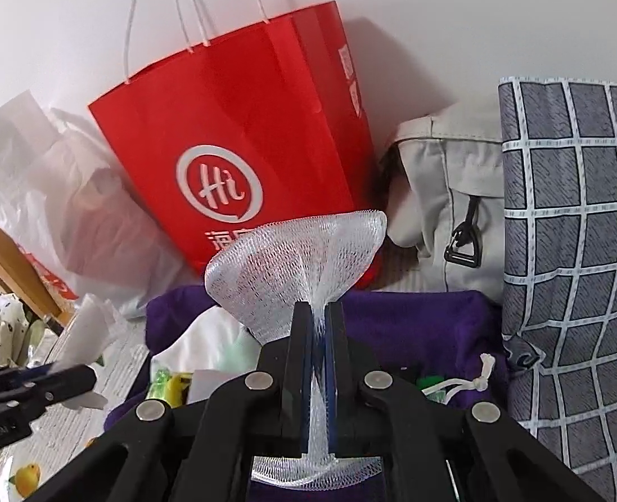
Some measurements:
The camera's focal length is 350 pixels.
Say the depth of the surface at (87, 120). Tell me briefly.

420 mm or so.

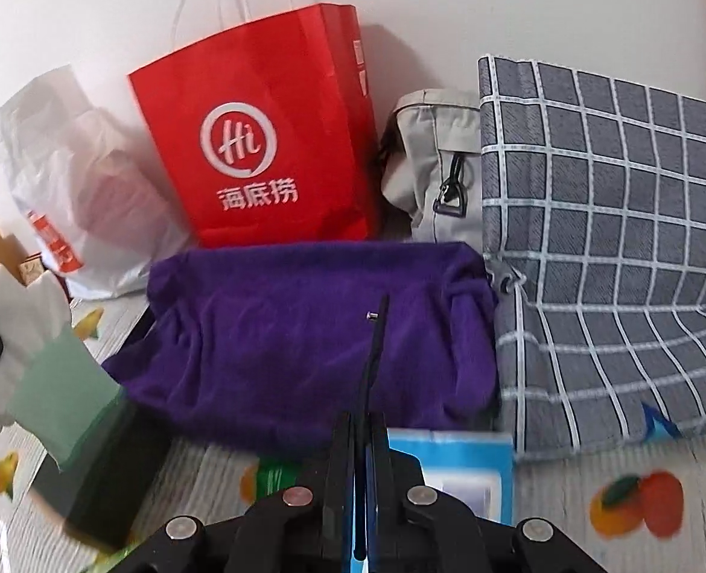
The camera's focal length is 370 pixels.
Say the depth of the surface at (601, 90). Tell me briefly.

237 mm or so.

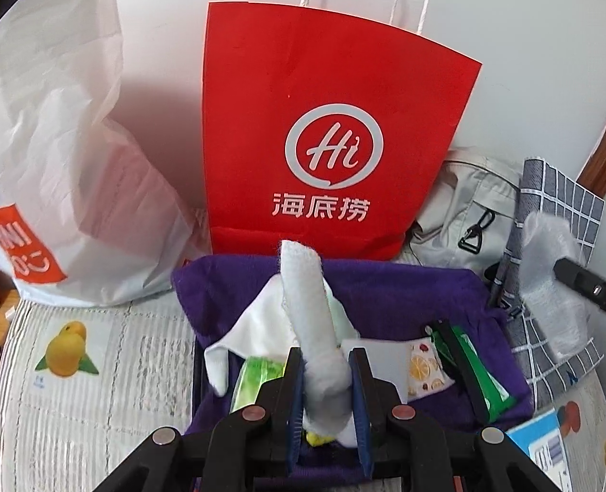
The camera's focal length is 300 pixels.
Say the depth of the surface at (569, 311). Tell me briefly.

135 mm or so.

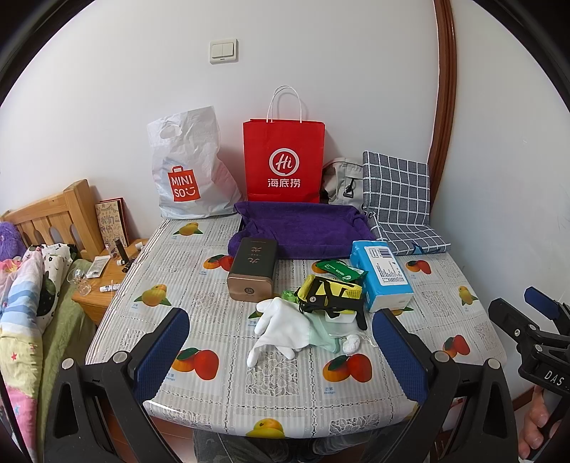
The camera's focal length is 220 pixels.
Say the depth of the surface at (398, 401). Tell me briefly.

244 mm or so.

